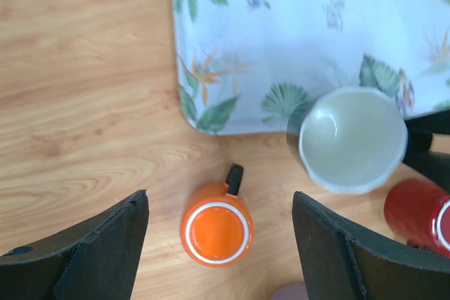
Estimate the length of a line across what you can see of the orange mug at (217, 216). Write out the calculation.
Physical size ≈ 7.3 cm
Edge pixels: (182, 223), (247, 212)
Size in pixels = sqrt((247 - 182)^2 + (223 - 212)^2) = 66 px
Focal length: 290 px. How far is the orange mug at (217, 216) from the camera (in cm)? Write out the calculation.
Depth = focal length * physical size / size in pixels = 290 * 7.3 / 66 = 32.1 cm
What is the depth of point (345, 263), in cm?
8.5
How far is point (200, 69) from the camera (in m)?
0.38
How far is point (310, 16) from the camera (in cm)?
38.2
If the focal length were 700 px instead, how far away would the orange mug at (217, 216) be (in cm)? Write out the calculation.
Depth = focal length * physical size / size in pixels = 700 * 7.3 / 66 = 77.4 cm
